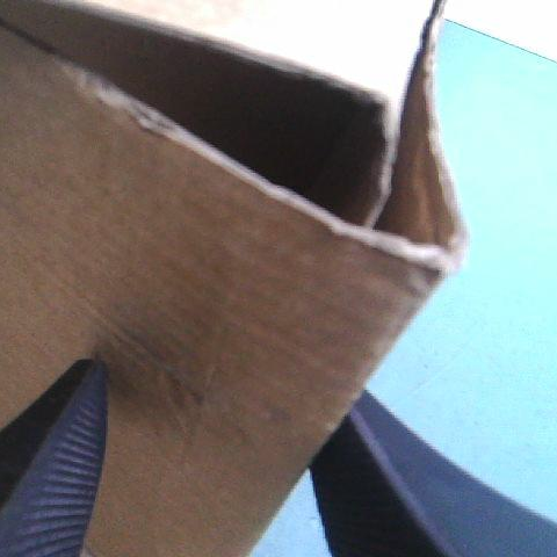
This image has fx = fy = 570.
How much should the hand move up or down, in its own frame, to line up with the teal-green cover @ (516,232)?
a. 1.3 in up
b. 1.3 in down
b.

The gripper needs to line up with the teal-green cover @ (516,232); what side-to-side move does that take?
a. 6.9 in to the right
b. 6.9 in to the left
a.

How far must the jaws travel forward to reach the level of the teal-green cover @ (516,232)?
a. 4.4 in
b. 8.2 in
b.

